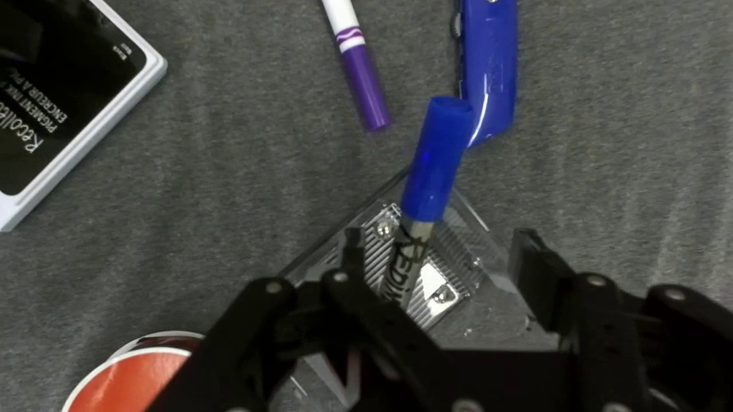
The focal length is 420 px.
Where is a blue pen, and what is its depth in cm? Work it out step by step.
Location: (449, 118)
Endpoints: (402, 195), (445, 207)
Size in the image = sqrt((445 - 402)**2 + (207 - 195)**2) = 45 px
True size ~ 1.6 cm
Distance = focal length * true size / size in the image = 420 * 1.6 / 45 = 14.9 cm
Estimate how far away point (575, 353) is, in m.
0.092
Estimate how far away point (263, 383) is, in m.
0.097
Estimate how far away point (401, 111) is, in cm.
24.1
